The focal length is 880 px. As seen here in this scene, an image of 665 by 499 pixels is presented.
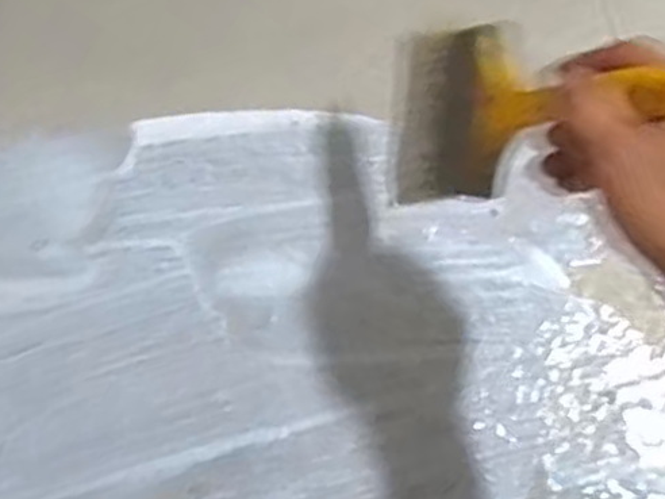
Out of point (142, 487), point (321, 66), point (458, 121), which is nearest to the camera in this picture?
point (458, 121)

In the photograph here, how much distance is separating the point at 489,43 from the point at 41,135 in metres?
0.362

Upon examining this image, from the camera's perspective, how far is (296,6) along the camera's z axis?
683 millimetres

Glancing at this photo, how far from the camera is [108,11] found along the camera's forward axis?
70.1cm

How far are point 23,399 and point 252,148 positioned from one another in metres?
0.243

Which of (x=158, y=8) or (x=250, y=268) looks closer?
(x=250, y=268)

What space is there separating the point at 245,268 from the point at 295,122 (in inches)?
4.73

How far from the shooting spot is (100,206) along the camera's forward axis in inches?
25.03

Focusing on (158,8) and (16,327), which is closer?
(16,327)

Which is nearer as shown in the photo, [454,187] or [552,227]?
[454,187]

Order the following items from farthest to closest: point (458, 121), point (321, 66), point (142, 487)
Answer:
1. point (321, 66)
2. point (142, 487)
3. point (458, 121)

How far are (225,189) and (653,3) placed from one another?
35.1 centimetres

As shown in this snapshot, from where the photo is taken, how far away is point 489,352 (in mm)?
606

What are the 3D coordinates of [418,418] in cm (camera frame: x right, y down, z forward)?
(5.5, 11.0, 59.2)

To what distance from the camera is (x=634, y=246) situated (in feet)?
1.286

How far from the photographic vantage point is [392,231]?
0.634m

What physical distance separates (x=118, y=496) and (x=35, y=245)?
0.189m

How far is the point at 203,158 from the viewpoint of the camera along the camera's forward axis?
65.0 centimetres

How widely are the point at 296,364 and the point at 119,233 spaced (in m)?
0.159

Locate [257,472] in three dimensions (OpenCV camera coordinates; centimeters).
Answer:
(-5.0, 14.6, 58.4)

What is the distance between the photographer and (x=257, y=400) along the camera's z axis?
0.597 metres

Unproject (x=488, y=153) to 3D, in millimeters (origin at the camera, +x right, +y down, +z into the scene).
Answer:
(84, -53, 494)

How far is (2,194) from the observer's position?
644mm
